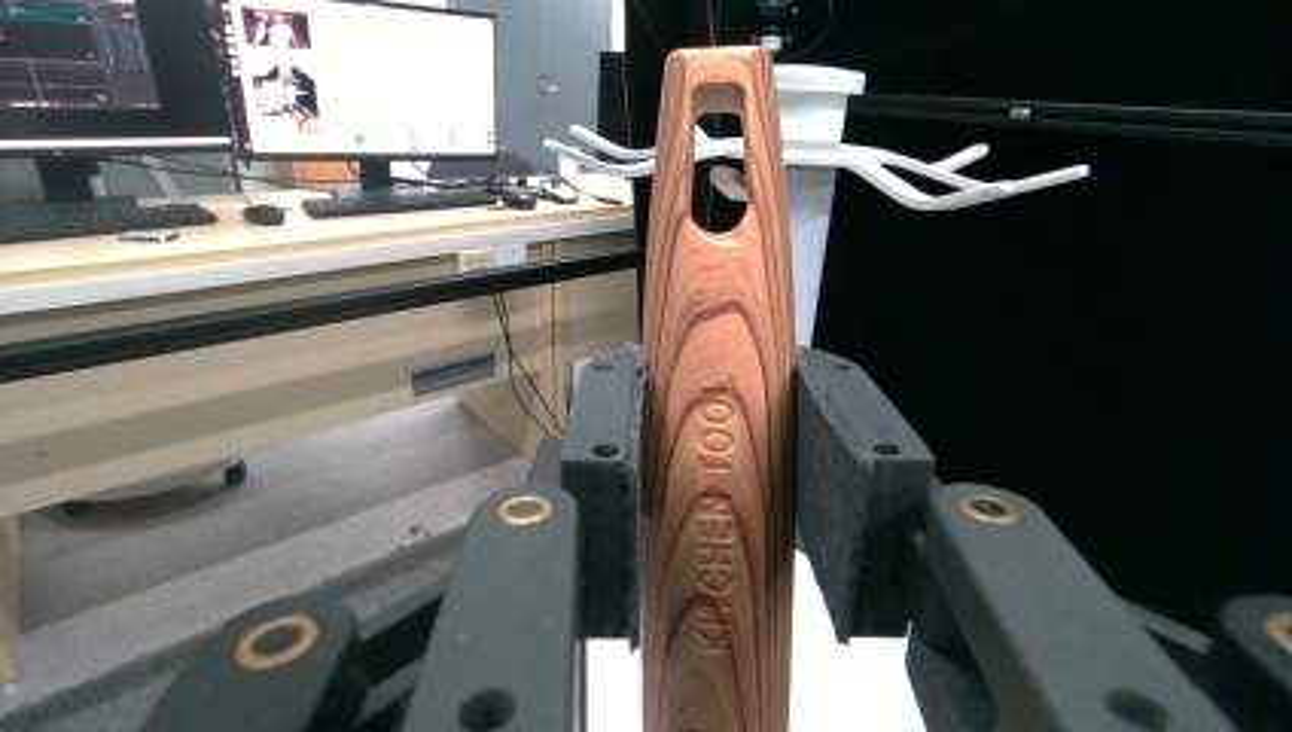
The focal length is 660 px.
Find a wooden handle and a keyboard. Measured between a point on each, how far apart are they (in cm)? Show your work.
Wooden handle: pixel (720, 297), depth: about 9.6 cm
Keyboard: pixel (373, 202), depth: about 164.8 cm
Difference in the image plane: about 80.0 cm
Depth difference = 164.8 - 9.6 = 155.2 cm
Straight-line distance = sqrt(difference in the image plane^2 + depth difference^2) = sqrt(80.0^2 + 155.2^2) = 174.6 cm
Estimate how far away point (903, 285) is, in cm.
121.5
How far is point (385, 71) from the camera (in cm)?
169.6
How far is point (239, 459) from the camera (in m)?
1.951
